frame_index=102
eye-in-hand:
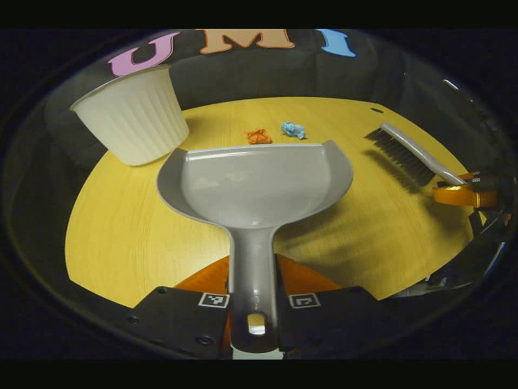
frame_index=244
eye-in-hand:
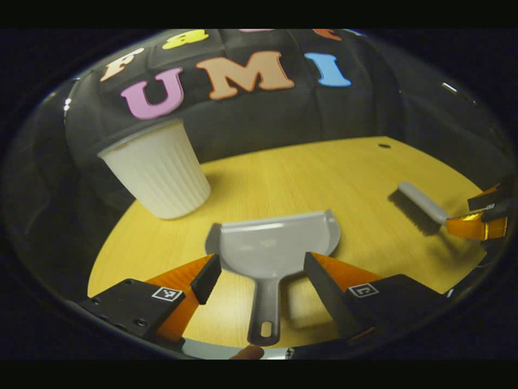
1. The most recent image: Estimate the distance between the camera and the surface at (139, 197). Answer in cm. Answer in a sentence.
It's 29.9 centimeters away.
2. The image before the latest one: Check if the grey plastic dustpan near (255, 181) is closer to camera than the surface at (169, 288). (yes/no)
No
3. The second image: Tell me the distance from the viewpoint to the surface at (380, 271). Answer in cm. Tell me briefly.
About 15.7 centimeters from the camera.
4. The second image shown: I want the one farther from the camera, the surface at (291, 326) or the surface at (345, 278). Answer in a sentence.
The surface at (291, 326) lies farther out.
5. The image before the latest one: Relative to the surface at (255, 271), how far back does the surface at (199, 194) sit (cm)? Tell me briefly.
Around 7.7 centimeters, I think.
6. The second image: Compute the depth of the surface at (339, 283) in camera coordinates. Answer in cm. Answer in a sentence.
It's about 8.3 centimeters away.
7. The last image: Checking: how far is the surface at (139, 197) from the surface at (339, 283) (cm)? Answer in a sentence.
It comes to 37.2 centimeters.
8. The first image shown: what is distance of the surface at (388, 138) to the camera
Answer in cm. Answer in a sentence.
The depth is 22.3 centimeters.
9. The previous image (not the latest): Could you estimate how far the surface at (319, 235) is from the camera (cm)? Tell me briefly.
Roughly 19.9 centimeters from the viewpoint.
